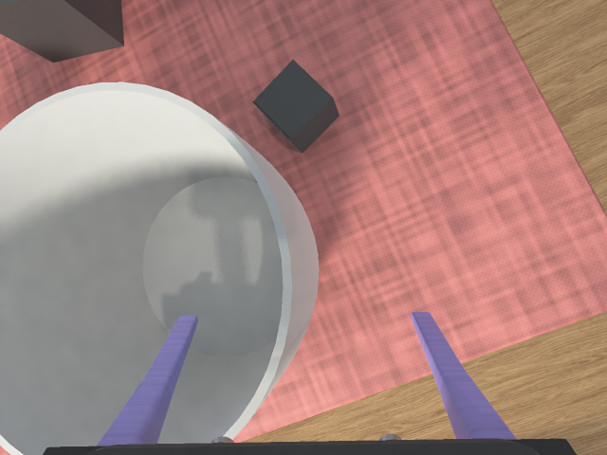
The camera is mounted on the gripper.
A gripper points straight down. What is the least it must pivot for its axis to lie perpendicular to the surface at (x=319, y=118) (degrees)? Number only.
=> 89
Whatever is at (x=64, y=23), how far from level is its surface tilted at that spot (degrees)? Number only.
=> 90
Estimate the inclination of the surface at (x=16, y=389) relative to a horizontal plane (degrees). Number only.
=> 89
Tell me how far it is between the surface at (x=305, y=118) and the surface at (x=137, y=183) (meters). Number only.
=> 0.100
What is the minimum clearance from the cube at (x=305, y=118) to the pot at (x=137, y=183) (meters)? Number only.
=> 0.020
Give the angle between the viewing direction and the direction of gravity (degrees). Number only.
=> 12
